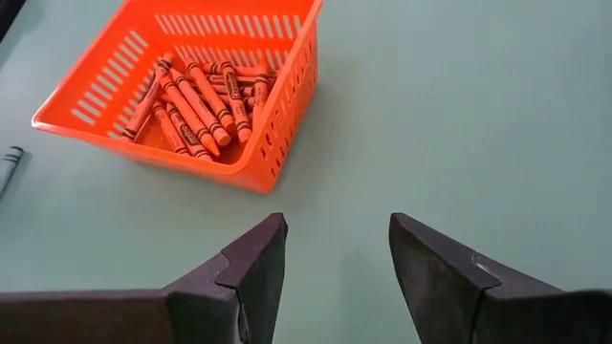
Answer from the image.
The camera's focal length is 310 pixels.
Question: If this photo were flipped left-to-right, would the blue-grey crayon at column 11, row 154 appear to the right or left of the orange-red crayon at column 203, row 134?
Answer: right

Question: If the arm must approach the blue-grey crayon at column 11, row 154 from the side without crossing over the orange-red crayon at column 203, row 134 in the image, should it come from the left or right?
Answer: left

